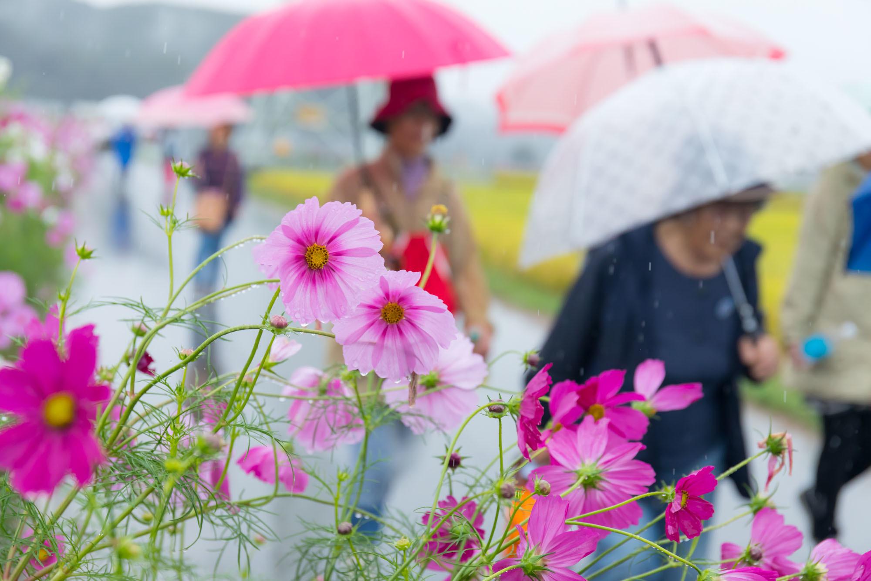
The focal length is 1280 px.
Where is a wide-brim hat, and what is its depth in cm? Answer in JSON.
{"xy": [409, 99], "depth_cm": 463.0}
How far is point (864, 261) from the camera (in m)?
4.133
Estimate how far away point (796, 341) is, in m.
4.798
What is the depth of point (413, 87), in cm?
468.5
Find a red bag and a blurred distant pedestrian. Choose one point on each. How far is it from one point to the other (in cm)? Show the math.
Red bag: at (418, 261), depth ≈ 406.2 cm
Blurred distant pedestrian: at (410, 237), depth ≈ 421.4 cm
Difference in the image plane ≈ 8.6 cm
Depth difference = 421.4 − 406.2 = 15.2 cm
Distance = √(difference in the image plane² + depth difference²) = √(8.6² + 15.2²) = 17.5 cm
